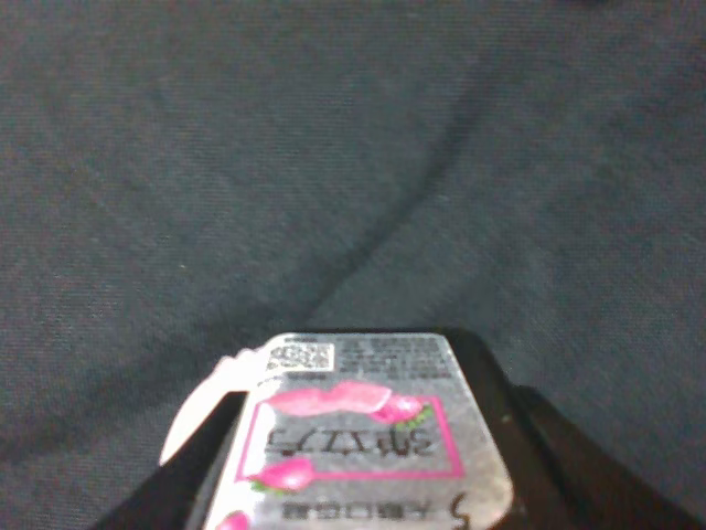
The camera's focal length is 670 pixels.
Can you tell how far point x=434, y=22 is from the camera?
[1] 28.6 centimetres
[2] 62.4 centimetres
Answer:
[1]
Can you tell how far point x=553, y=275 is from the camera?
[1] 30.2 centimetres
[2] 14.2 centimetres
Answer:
[1]
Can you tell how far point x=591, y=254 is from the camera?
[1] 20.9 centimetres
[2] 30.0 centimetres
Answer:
[2]
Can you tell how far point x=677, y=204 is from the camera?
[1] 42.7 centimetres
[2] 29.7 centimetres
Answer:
[2]
